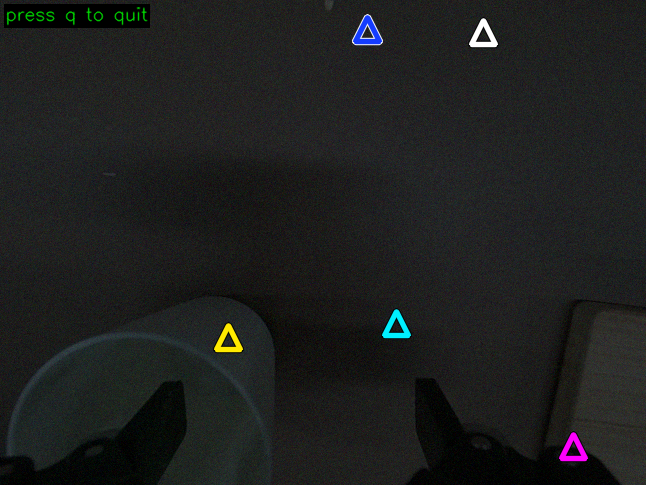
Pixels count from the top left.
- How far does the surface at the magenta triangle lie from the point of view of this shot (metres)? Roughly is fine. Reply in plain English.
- The camera is separated from the surface at the magenta triangle by 0.18 metres.
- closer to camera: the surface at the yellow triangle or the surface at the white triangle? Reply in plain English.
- Looking at the surface at the yellow triangle and the surface at the white triangle, the camera sits closer to the surface at the yellow triangle.
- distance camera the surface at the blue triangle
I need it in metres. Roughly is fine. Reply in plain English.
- The surface at the blue triangle sits 0.17 metres from the camera.
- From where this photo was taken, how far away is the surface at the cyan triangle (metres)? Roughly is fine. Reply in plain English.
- The range from the camera to the surface at the cyan triangle is 0.19 metres.
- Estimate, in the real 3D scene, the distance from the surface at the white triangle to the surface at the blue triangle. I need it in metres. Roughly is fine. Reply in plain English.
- Taking depth into account, the surface at the white triangle and the surface at the blue triangle are 0.05 metres apart.
